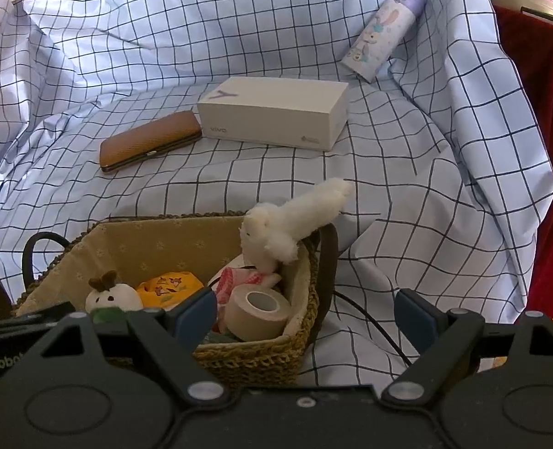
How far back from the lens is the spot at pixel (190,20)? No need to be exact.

Maybe 55 centimeters.

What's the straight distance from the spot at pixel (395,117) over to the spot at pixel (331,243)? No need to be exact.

I'd say 26 centimeters.

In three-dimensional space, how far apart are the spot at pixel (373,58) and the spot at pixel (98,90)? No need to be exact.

roughly 54 centimeters

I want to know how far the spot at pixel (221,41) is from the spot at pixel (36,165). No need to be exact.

Estimated: 40 centimeters.

